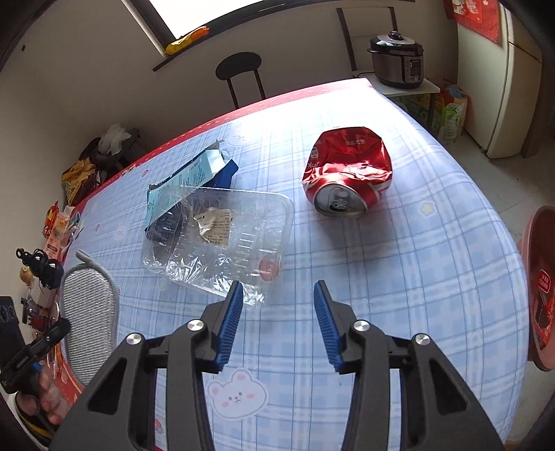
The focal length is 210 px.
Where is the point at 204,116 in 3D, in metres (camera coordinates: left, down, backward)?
(0.449, -0.710, -1.143)

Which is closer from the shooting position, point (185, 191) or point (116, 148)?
point (185, 191)

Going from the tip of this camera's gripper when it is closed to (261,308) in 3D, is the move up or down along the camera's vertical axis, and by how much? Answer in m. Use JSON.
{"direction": "down", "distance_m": 0.040}

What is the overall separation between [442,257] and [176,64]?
1333mm

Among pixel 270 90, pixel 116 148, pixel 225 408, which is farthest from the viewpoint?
pixel 270 90

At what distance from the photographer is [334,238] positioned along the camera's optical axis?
0.207 metres

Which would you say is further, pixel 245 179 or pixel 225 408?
pixel 245 179

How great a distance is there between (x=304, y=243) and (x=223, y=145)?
262mm

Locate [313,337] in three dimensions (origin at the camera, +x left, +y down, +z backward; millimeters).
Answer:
(-33, 94, -169)

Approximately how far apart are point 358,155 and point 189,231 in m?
0.212

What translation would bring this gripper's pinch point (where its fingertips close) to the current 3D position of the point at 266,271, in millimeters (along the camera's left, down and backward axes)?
(11, 5, -87)

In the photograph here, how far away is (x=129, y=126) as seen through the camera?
3.424 feet

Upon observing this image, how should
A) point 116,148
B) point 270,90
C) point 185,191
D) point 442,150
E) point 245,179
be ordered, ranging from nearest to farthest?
1. point 442,150
2. point 185,191
3. point 245,179
4. point 116,148
5. point 270,90

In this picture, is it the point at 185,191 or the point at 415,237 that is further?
the point at 185,191

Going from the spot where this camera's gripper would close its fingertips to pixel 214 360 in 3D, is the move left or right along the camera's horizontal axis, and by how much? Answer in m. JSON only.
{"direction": "left", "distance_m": 0.023}

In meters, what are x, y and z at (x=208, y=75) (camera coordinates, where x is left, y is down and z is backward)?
(0.374, -0.866, -0.914)

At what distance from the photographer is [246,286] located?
21.3cm

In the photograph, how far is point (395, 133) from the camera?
0.755 ft

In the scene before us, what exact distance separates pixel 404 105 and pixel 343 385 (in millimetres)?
1373

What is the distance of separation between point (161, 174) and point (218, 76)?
2.492 feet

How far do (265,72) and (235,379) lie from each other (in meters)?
1.304

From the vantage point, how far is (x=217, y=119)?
0.440m

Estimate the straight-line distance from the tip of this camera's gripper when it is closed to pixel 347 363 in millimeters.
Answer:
72

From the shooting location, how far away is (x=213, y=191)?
223mm

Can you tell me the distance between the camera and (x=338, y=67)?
94.8 cm

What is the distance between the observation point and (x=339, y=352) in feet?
0.227

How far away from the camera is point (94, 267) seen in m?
0.173
